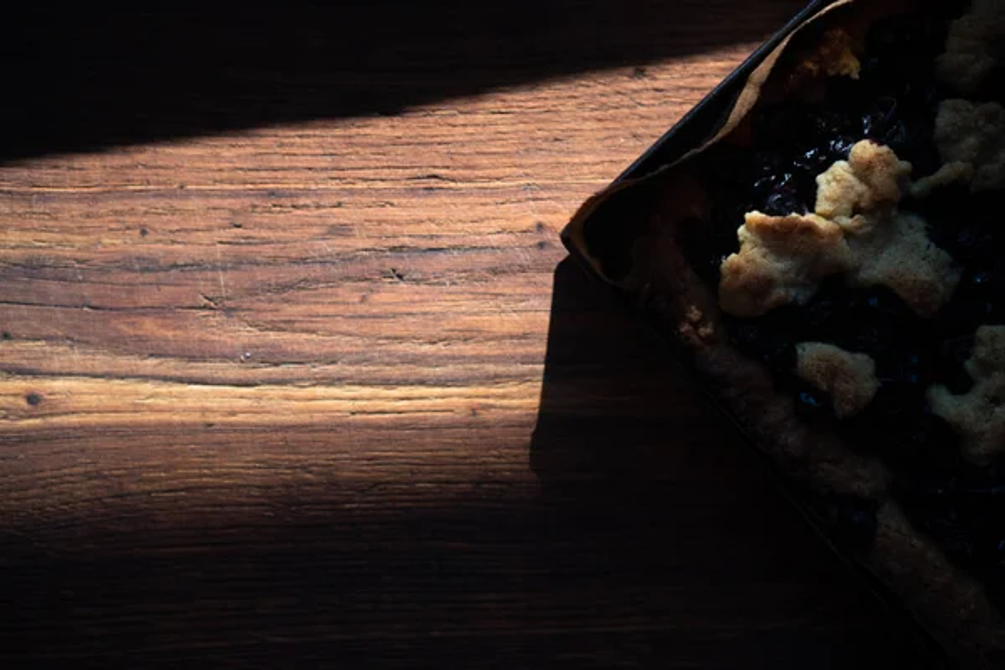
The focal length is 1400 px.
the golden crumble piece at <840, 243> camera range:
372 millimetres.
